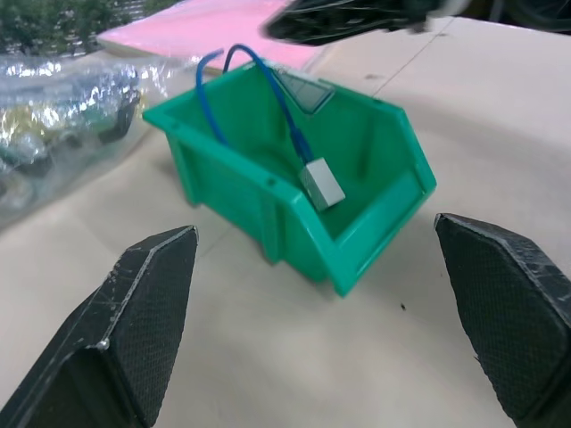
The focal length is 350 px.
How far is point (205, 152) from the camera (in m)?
0.194
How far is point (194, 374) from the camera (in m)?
0.173
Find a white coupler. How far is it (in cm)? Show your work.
Pixel: (320, 185)
Endpoints: (308, 162), (332, 205)
Apparent size = √((332 − 308)² + (205 − 162)²) = 49 px
Actual size ≈ 3.3 cm
Distance from the camera = focal length × actual size / apparent size = 350 × 3.3 / 49 = 23.6 cm
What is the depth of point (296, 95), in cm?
25.0
